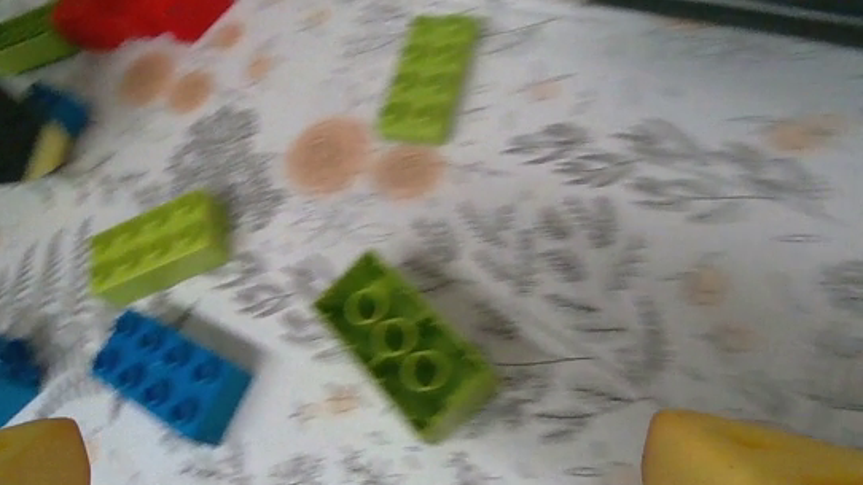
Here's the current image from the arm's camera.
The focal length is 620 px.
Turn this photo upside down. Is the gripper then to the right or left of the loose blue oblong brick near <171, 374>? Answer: left
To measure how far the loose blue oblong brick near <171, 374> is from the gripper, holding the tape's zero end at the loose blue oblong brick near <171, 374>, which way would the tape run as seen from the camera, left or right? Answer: right
